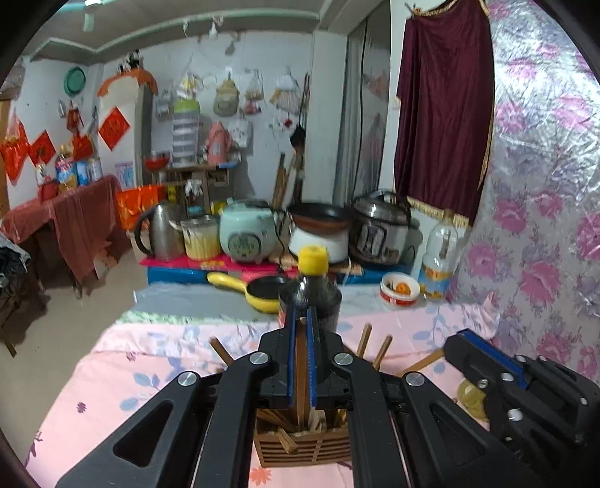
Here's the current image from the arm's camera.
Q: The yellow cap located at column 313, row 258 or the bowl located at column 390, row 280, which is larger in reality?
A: The bowl.
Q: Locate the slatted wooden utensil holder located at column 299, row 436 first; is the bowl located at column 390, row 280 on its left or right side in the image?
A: Right.
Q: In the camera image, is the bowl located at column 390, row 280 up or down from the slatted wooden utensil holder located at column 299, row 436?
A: Up.
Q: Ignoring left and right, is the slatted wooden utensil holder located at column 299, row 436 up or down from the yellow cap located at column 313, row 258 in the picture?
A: Down.
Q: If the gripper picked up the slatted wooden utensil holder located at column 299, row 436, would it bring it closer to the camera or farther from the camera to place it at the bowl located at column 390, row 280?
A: Farther.
